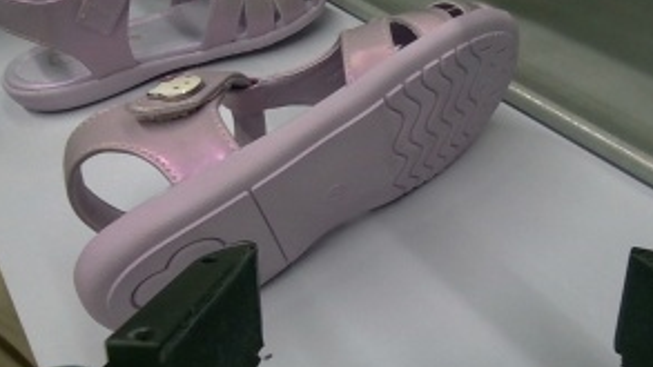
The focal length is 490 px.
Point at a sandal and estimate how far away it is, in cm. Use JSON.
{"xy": [404, 90], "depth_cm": 15.0}
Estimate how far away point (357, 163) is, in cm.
15.9
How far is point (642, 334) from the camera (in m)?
0.088
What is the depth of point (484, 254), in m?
0.184
